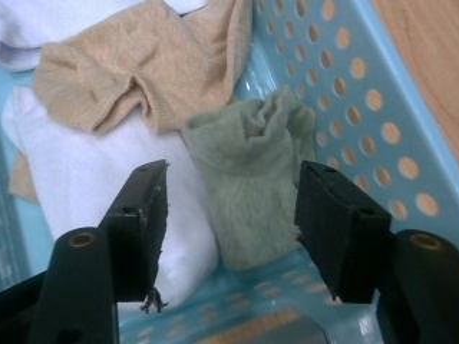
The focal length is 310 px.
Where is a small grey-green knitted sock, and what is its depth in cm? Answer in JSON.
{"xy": [247, 139], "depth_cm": 12.9}
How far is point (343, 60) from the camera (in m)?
0.136
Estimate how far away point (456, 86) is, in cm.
20.8
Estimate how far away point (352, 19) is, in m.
0.125
